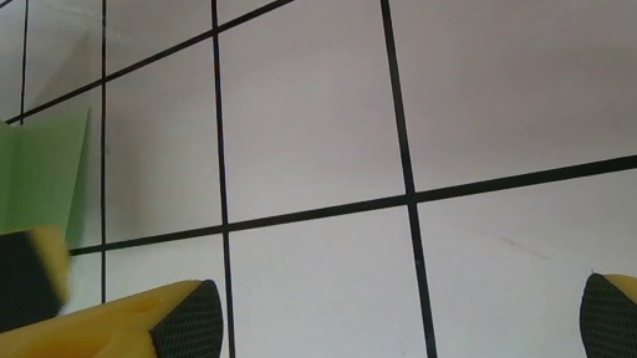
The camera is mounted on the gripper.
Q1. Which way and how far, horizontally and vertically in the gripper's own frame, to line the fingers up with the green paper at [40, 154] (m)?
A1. left 0.238m, down 0.093m

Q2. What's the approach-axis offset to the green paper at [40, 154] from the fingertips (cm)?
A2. 21.4cm

